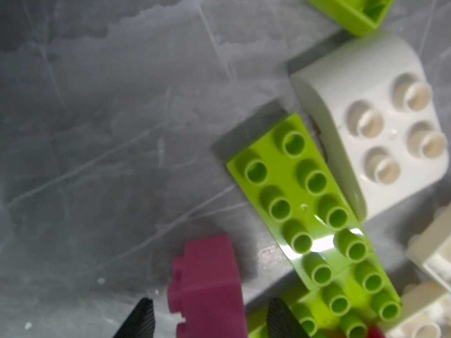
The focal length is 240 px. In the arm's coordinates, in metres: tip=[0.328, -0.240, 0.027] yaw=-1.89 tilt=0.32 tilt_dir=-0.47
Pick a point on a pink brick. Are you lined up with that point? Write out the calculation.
Pink brick: pixel (209, 304)
Going straight down, the gripper lands at: (211, 314)
Gap right in the picture ≈ -0.001 m
Gap up in the picture ≈ 0.013 m
Picture right, in the arm's axes = (cos(yaw), sin(yaw)) = (cos(-1.89), sin(-1.89)) = (-0.314, -0.949)
Picture up, in the arm's axes = (-sin(yaw), cos(yaw)) = (0.949, -0.314)
Move = gap right × picture right + gap up × picture up = -0.001 × (-0.314, -0.949) + 0.013 × (0.949, -0.314) = (0.013, -0.003) m
Goal = tip + move = (0.328, -0.240) + (0.013, -0.003) = (0.341, -0.243) m
Length of the move = √(0.013² + (-0.003)²) = 0.013 m
Lined up (within 0.02 m)? 0.013 < 0.02, so yes
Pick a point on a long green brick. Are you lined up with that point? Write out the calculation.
Long green brick: pixel (311, 203)
Going straight down, the gripper lands at: (211, 314)
Gap right in the picture ≈ 0.039 m
Gap up in the picture ≈ 0.040 m
Picture right, in the arm's axes = (cos(yaw), sin(yaw)) = (cos(-1.89), sin(-1.89)) = (-0.314, -0.949)
Picture up, in the arm's axes = (-sin(yaw), cos(yaw)) = (0.949, -0.314)
Move = gap right × picture right + gap up × picture up = 0.039 × (-0.314, -0.949) + 0.040 × (0.949, -0.314) = (0.026, -0.050) m
Goal = tip + move = (0.328, -0.240) + (0.026, -0.050) = (0.354, -0.290) m
Length of the move = √(0.026² + (-0.050)²) = 0.056 m
Lined up (within 0.02 m)? 0.056 ≥ 0.02, so no
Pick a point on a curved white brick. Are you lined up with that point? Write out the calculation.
Curved white brick: pixel (370, 122)
Going straight down, the gripper lands at: (211, 314)
Gap right in the picture ≈ 0.053 m
Gap up in the picture ≈ 0.069 m
Picture right, in the arm's axes = (cos(yaw), sin(yaw)) = (cos(-1.89), sin(-1.89)) = (-0.314, -0.949)
Picture up, in the arm's axes = (-sin(yaw), cos(yaw)) = (0.949, -0.314)
Move = gap right × picture right + gap up × picture up = 0.053 × (-0.314, -0.949) + 0.069 × (0.949, -0.314) = (0.049, -0.072) m
Goal = tip + move = (0.328, -0.240) + (0.049, -0.072) = (0.377, -0.312) m
Length of the move = √(0.049² + (-0.072)²) = 0.087 m
Lined up (within 0.02 m)? 0.087 ≥ 0.02, so no
